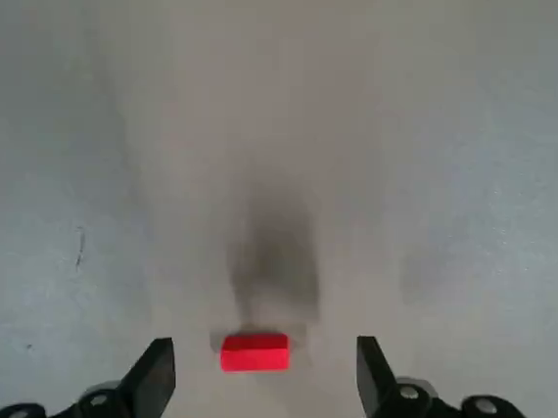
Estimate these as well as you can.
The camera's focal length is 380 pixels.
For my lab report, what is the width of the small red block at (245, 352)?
approximately 1.7 cm
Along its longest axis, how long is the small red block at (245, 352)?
approximately 3.2 cm
